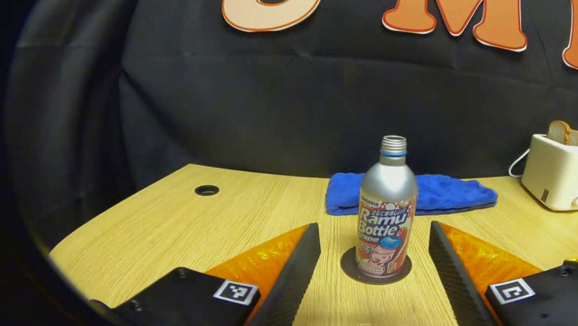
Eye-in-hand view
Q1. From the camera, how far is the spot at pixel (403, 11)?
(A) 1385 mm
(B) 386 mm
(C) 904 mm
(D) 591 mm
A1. (B)

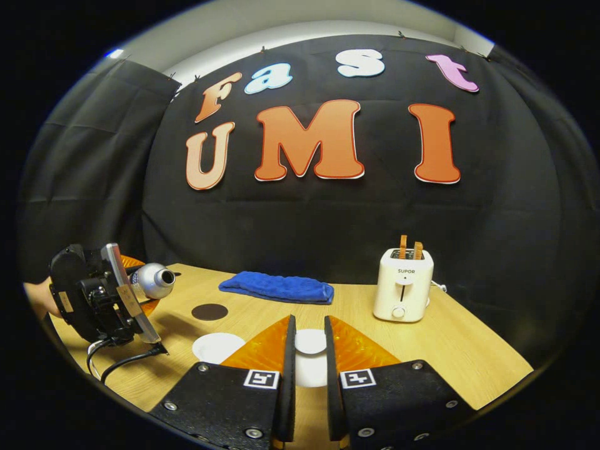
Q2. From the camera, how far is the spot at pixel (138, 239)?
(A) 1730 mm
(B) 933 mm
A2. (B)

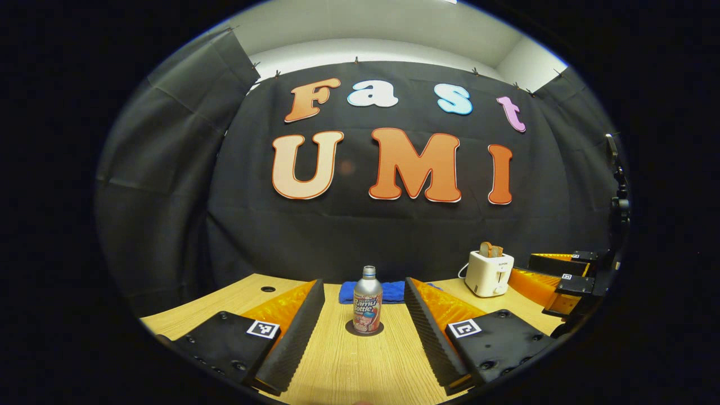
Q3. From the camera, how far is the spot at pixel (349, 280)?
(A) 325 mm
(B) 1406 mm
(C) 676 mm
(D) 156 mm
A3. (C)

